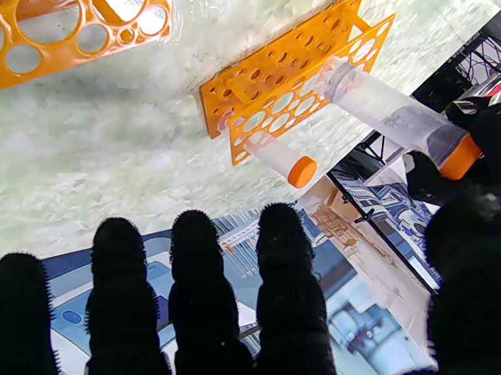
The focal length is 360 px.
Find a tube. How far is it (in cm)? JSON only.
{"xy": [392, 110], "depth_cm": 24.1}
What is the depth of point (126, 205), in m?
0.476
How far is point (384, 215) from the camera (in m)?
1.799
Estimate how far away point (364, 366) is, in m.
1.070
